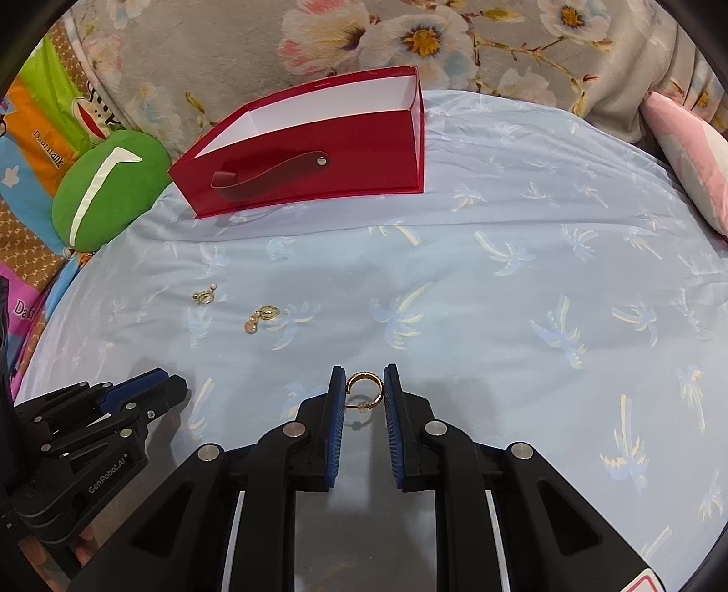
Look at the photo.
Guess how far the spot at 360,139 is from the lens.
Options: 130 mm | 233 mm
233 mm
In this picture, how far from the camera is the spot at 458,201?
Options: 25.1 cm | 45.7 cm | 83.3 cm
25.1 cm
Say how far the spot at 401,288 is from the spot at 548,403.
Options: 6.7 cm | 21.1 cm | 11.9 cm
11.9 cm
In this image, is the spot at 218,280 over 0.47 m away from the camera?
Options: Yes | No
No
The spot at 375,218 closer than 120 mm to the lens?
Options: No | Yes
No
